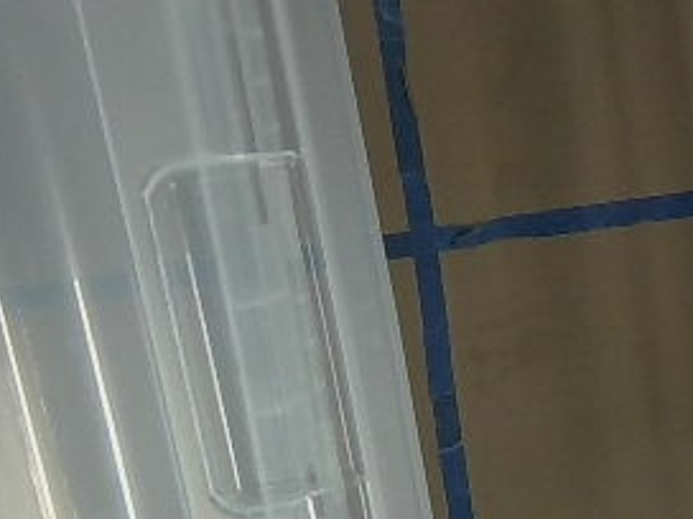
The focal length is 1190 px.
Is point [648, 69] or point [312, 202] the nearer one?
point [312, 202]

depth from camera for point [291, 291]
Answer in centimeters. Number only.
31.1

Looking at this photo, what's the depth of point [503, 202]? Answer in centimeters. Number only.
46.2

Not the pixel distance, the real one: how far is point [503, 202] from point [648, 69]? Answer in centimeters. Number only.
7.4

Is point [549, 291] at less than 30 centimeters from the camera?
No.

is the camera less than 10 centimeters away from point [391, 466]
No.

